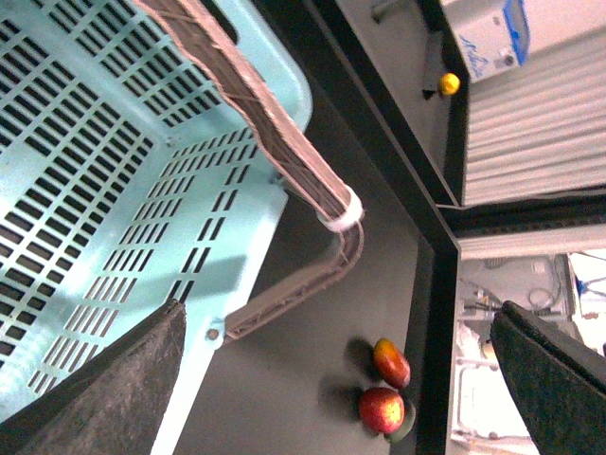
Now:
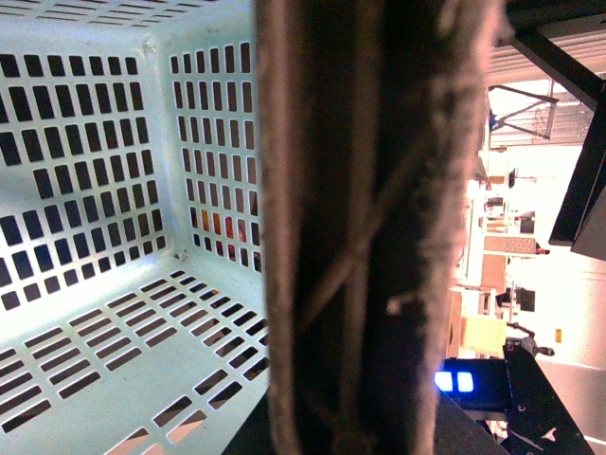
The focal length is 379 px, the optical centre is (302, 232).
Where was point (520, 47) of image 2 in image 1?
out of view
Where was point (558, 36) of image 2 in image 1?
out of view
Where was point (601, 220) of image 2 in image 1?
out of view
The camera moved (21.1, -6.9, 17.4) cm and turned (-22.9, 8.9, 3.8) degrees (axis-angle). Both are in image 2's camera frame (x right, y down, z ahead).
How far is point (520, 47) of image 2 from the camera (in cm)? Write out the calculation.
Match in image 1: out of view, so can't triangulate
Depth by eye ≈ 67.1 cm
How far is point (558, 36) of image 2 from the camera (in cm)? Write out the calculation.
Match in image 1: out of view, so can't triangulate
Depth by eye ≈ 65.4 cm
